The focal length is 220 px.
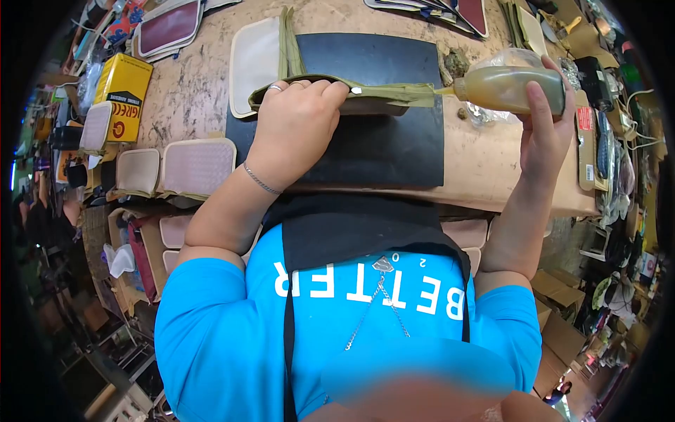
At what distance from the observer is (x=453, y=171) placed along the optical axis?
0.380 metres

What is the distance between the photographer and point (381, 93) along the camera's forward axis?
23.1 cm

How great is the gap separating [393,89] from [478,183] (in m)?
0.285

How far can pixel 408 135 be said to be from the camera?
0.352m

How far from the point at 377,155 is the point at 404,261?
0.196m

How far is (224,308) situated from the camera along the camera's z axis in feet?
0.544

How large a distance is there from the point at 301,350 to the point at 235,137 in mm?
352

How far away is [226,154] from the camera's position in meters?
0.344

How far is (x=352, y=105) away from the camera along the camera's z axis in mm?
305

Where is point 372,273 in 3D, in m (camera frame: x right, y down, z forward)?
(0.030, 0.069, 0.220)

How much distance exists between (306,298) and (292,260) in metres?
0.041

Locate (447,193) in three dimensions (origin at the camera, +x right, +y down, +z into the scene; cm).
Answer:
(20.4, -2.9, 39.2)

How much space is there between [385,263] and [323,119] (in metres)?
0.167

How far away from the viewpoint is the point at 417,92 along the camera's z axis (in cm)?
21.9

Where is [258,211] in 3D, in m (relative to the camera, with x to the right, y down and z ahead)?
(-0.104, 0.003, 0.250)

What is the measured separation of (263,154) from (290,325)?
0.166 m

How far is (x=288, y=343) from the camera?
0.153m

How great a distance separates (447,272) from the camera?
0.229m
